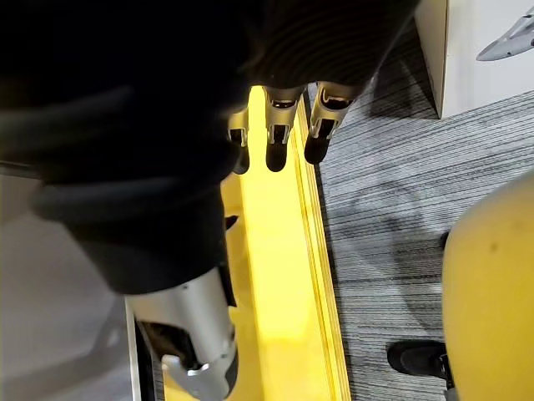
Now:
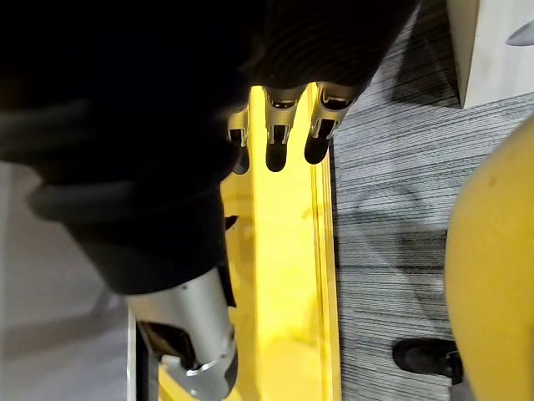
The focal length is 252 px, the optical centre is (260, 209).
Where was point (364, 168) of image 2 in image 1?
[351, 183]
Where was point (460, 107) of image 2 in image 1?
[438, 118]
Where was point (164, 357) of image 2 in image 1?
on the gripper
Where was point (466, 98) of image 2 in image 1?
[443, 108]
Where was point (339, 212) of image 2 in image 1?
[331, 228]
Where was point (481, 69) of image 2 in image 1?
[453, 85]
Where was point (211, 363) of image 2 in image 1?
on the gripper
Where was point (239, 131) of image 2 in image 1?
on the gripper
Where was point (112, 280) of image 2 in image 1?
on the gripper
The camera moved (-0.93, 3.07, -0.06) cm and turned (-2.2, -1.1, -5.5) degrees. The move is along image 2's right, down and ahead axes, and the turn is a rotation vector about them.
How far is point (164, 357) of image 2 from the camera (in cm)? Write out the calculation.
Same point in image 1: it moves with the camera, so can't triangulate
Depth by eye ≈ 7.9 cm
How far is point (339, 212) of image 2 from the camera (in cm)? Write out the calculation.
Same point in image 1: (331, 228)
Lens distortion: small
Corrected for the turn = (331, 228) rotated by (2.2, 1.1, 5.5) degrees = (334, 225)
Shift in y = 225 - 212 = 13 px
Pixels from centre = 225 - 209 = 16 px
Depth = (focal length × move down - pixels from centre × move ahead) / shift = (252 × 3.07 - 16 × (-0.06)) / 13 = (773.64 - (-0.96)) / 13 = 774.6 / 13 = 59.6 cm
